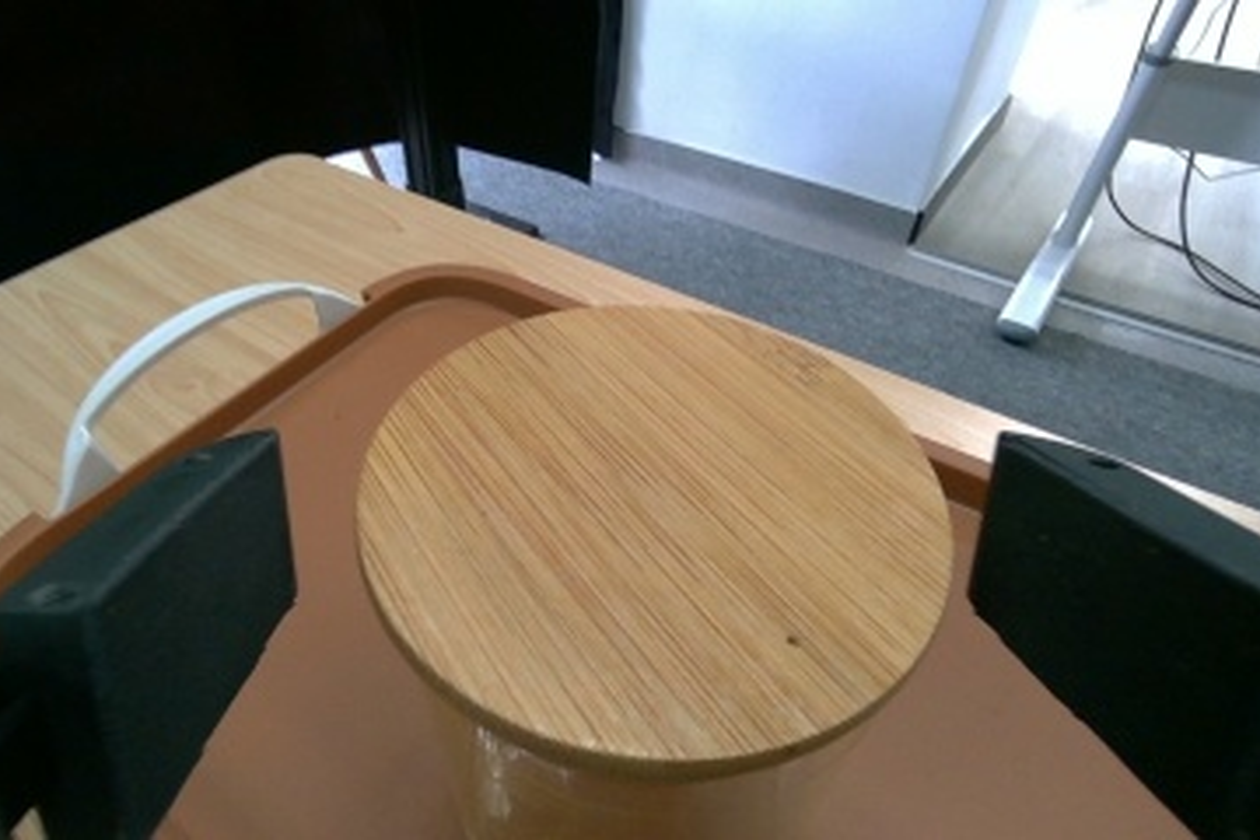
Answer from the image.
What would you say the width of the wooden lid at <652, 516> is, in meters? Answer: ~0.063m.
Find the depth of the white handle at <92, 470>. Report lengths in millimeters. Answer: ~183mm.
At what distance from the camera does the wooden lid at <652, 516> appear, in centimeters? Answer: ~8.3cm.
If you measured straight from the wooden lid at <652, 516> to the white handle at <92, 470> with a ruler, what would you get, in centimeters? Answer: ~15.9cm.
